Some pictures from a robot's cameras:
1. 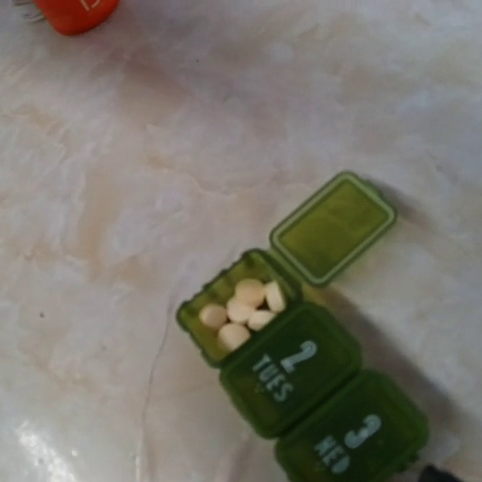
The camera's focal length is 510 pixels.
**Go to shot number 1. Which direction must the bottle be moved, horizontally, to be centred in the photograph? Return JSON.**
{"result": "right"}

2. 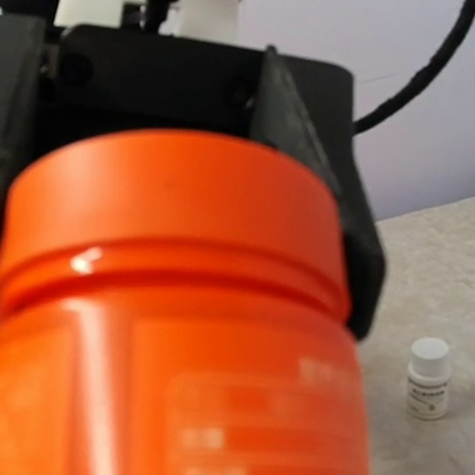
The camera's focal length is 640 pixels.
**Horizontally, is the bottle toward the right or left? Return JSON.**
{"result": "right"}

